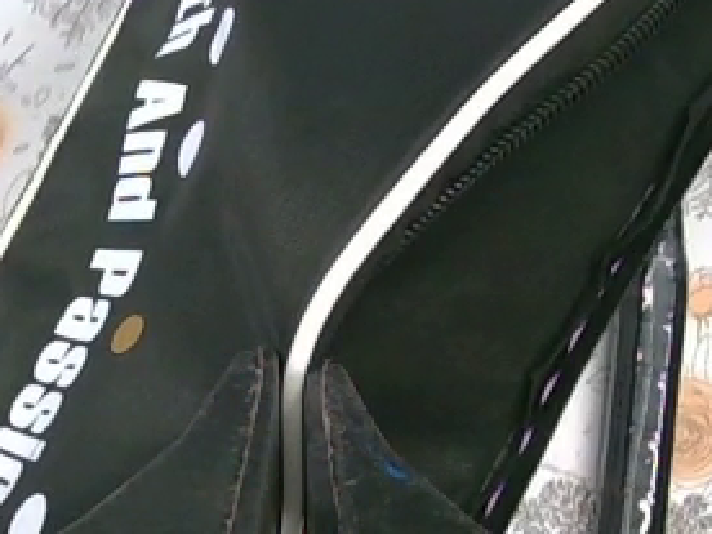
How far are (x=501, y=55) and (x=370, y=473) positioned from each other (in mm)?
85

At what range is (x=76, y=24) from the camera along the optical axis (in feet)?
1.31

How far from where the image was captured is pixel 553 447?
406mm

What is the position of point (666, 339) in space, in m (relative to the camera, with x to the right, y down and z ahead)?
(0.117, 0.027, 0.389)

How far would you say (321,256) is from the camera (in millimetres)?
149

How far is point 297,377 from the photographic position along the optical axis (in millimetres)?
140

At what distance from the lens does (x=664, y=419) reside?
387 mm

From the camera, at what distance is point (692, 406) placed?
0.41 metres

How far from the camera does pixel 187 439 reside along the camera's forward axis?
0.11m

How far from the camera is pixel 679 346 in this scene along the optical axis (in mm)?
391

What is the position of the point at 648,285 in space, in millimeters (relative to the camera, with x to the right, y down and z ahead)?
(111, 7, 390)

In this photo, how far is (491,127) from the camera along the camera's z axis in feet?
0.52

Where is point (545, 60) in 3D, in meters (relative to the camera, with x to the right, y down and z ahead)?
(0.030, -0.033, 0.161)
